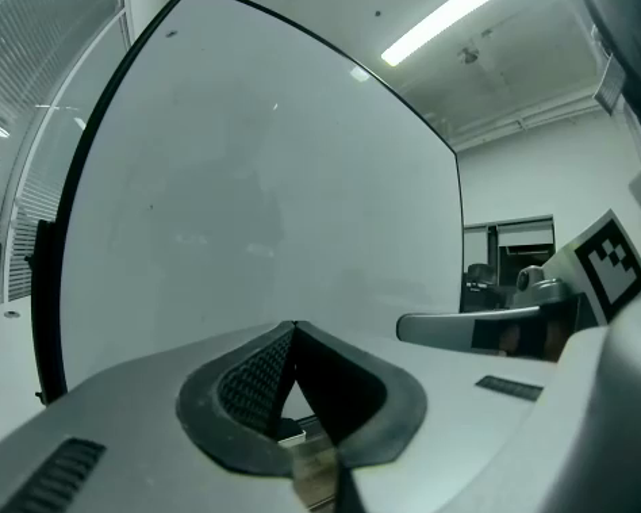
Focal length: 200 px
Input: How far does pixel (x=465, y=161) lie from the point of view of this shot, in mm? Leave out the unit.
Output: 2302
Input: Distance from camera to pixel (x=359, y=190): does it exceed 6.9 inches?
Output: Yes
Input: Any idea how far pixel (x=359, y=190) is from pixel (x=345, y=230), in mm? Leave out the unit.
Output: 92
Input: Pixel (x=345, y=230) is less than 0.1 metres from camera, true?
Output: No
